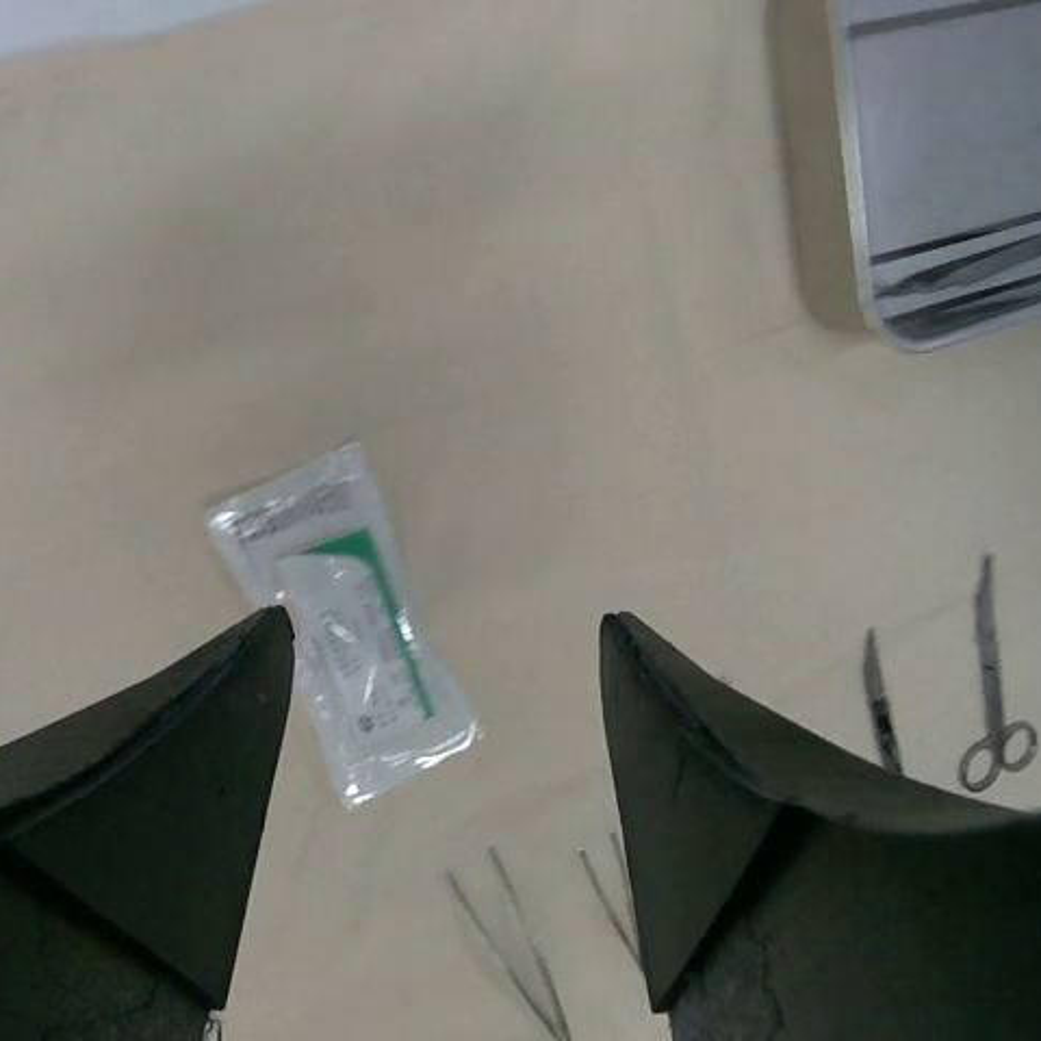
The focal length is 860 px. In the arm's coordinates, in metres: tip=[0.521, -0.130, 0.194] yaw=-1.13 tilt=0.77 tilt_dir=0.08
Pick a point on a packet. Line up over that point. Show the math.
Packet: pixel (350, 621)
Spot straight below the gripper: (317, 500)
Error right in the picture ~ 0.010 m
Error up in the picture ~ -0.047 m
Picture right, in the arm's axes = (cos(yaw), sin(yaw)) = (cos(-1.13), sin(-1.13)) = (0.427, -0.904)
Picture up, in the arm's axes = (-sin(yaw), cos(yaw)) = (0.904, 0.427)
Move = error right * picture right + error up * picture up = 0.010 * (0.427, -0.904) + (-0.047) * (0.904, 0.427) = (-0.038, -0.029) m
Target = tip + move = (0.521, -0.130) + (-0.038, -0.029) = (0.483, -0.159) m
Distance to move = sqrt((-0.038)**2 + (-0.029)**2) = 0.048 m
Lined up already (within 0.02 m)? 0.048 >= 0.02, so no
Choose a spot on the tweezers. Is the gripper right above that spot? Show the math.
Tweezers: pixel (536, 937)
Spot straight below the gripper: (317, 500)
Error right in the picture ~ 0.091 m
Error up in the picture ~ -0.202 m
Picture right, in the arm's axes = (cos(yaw), sin(yaw)) = (cos(-1.13), sin(-1.13)) = (0.427, -0.904)
Picture up, in the arm's axes = (-sin(yaw), cos(yaw)) = (0.904, 0.427)
Move = error right * picture right + error up * picture up = 0.091 * (0.427, -0.904) + (-0.202) * (0.904, 0.427) = (-0.144, -0.169) m
Target = tip + move = (0.521, -0.130) + (-0.144, -0.169) = (0.377, -0.299) m
Distance to move = sqrt((-0.144)**2 + (-0.169)**2) = 0.222 m
Lined up (within 0.02 m)? 0.222 >= 0.02, so no
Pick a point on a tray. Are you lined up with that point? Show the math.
Tray: pixel (853, 215)
Spot straight below the gripper: (317, 500)
Error right in the picture ~ 0.195 m
Error up in the picture ~ 0.105 m
Picture right, in the arm's axes = (cos(yaw), sin(yaw)) = (cos(-1.13), sin(-1.13)) = (0.427, -0.904)
Picture up, in the arm's axes = (-sin(yaw), cos(yaw)) = (0.904, 0.427)
Move = error right * picture right + error up * picture up = 0.195 * (0.427, -0.904) + 0.105 * (0.904, 0.427) = (0.178, -0.131) m
Target = tip + move = (0.521, -0.130) + (0.178, -0.131) = (0.699, -0.261) m
Distance to move = sqrt(0.178**2 + (-0.131)**2) = 0.221 m
Lined up (within 0.02 m)? 0.221 >= 0.02, so no
